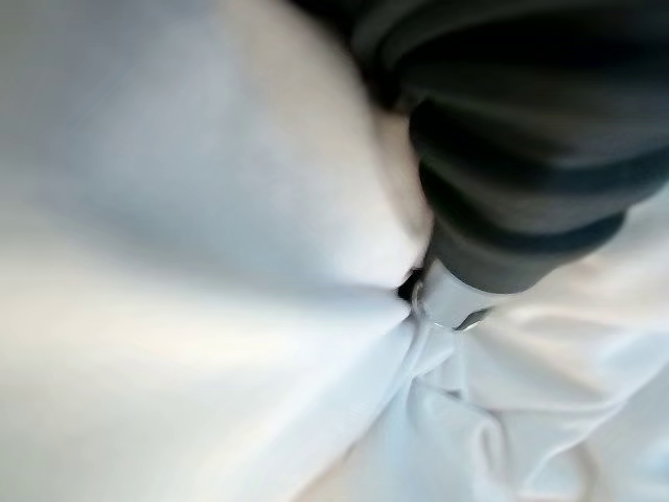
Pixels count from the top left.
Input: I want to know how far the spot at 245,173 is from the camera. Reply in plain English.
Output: The camera's distance to the spot at 245,173 comes out to 86 mm.
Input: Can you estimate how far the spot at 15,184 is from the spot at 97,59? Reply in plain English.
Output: The 3D distance between the spot at 97,59 and the spot at 15,184 comes to 40 mm.
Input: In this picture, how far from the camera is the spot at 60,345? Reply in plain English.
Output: The spot at 60,345 has a depth from the camera of 86 mm.
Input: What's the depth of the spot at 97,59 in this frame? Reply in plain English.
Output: As far as I can tell, the spot at 97,59 is 67 mm from the camera.
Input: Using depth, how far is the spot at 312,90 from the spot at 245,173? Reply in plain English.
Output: Taking depth into account, the spot at 312,90 and the spot at 245,173 are 27 mm apart.
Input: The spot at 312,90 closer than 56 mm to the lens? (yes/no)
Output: no
